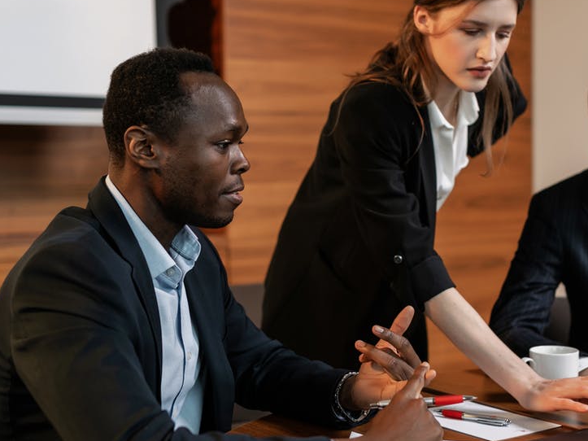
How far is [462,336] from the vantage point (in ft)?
5.04

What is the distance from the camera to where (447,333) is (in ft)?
5.09

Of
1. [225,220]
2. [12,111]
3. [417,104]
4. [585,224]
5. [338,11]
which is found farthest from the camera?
[338,11]

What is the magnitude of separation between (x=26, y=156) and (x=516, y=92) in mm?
1933

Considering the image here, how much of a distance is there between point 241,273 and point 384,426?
2212mm

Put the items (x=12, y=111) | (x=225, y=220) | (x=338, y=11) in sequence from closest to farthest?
(x=225, y=220) → (x=12, y=111) → (x=338, y=11)

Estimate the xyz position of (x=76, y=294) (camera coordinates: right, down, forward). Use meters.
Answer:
(-0.27, 0.09, 1.07)

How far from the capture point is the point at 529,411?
4.54ft

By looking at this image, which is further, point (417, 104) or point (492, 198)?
point (492, 198)

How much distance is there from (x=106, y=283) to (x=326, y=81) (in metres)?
2.50

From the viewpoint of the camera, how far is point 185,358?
1332mm

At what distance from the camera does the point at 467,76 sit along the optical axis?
161cm

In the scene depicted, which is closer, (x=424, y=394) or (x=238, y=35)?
(x=424, y=394)

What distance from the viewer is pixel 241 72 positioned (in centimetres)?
327

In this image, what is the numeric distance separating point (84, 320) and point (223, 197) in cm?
32

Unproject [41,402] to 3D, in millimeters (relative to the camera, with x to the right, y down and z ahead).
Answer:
(-302, 218, 1049)

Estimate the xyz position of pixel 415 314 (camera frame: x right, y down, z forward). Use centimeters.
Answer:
(27, 20, 187)

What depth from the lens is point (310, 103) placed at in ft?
11.3

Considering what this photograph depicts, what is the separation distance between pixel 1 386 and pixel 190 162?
0.40 m

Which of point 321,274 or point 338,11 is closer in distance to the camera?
point 321,274

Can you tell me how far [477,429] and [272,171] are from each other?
85.9 inches

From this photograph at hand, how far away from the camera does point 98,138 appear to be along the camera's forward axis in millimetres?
3374

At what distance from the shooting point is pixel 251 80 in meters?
3.30
